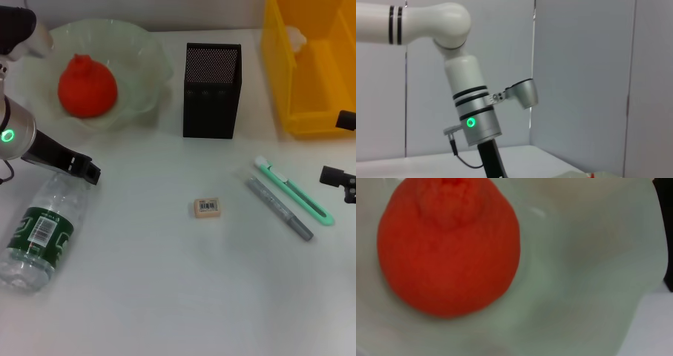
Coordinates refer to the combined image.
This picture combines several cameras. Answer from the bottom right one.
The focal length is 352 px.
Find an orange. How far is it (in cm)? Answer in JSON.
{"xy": [447, 245], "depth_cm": 16.9}
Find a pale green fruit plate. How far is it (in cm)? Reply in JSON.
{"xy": [580, 326], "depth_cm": 19.0}
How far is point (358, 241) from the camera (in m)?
0.22
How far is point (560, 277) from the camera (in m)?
0.23
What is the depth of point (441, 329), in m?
0.20
